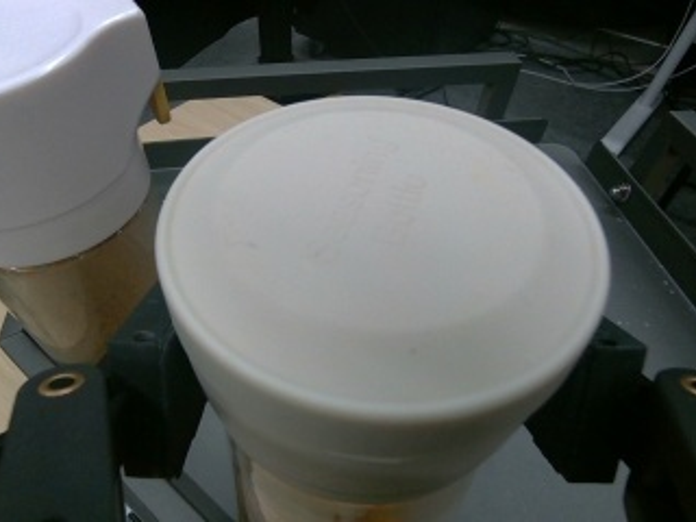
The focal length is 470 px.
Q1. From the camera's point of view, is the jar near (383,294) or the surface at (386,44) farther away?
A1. The surface at (386,44).

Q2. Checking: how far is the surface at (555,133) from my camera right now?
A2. 2046mm.

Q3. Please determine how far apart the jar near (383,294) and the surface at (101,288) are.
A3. 125mm.

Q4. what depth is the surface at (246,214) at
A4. 62mm.

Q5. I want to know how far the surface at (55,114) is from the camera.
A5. 107mm.

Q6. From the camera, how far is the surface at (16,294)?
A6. 139mm.

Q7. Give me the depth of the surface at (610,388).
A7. 72mm.

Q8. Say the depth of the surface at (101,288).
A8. 147mm.

